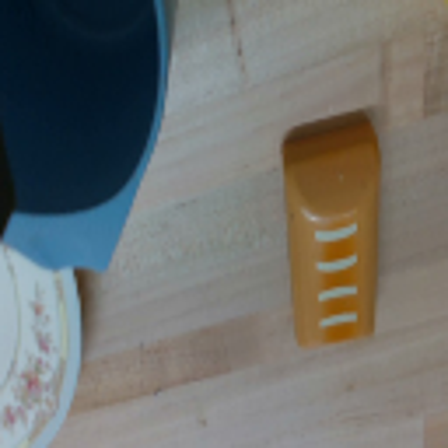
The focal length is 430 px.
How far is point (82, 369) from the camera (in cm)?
28.5
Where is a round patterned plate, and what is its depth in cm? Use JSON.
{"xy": [40, 313], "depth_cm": 24.3}
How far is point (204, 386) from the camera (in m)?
0.297
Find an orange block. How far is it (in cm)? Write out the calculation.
Position in the image: (330, 169)
Edges: (292, 231), (376, 231)
Size in pixels = 376 − 292 = 84 px
Real size ≈ 4.3 cm
Depth = focal length × real size / size in pixels = 430 × 4.3 / 84 = 22.0 cm
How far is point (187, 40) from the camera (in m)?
0.198
